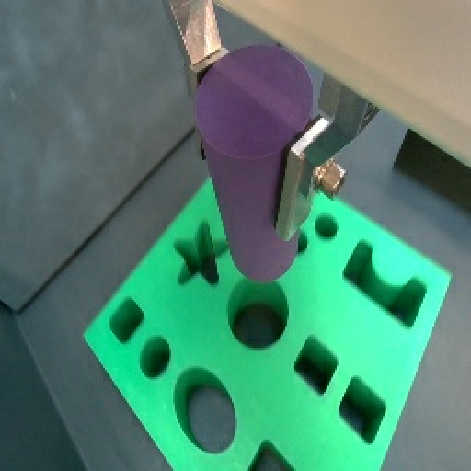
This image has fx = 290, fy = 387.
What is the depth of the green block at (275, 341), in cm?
23.4
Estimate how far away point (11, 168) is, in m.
0.312
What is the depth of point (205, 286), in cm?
26.3
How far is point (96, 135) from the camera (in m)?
0.355
